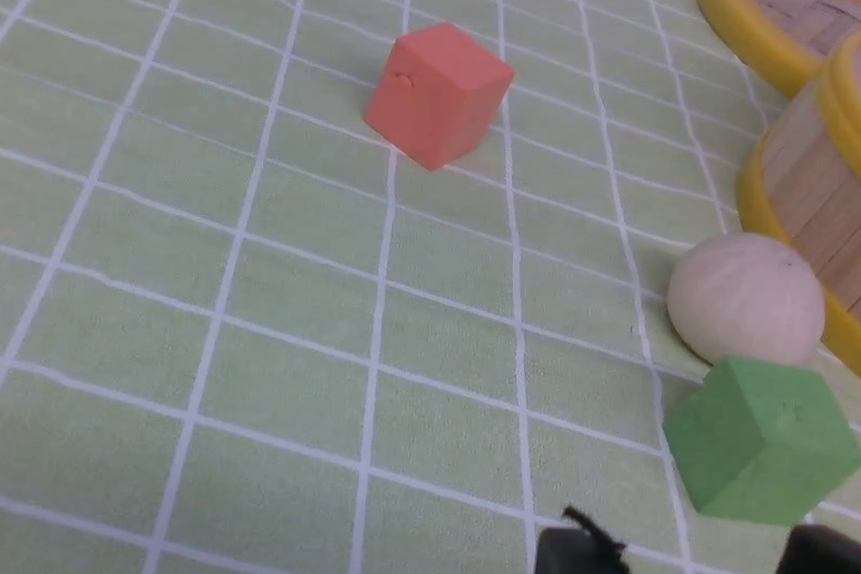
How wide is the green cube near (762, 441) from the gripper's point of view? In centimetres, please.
5.3 centimetres
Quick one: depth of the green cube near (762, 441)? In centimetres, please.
26.9 centimetres
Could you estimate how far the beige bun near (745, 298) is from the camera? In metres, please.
0.320 metres
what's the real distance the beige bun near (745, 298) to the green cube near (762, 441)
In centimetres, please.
6.9 centimetres
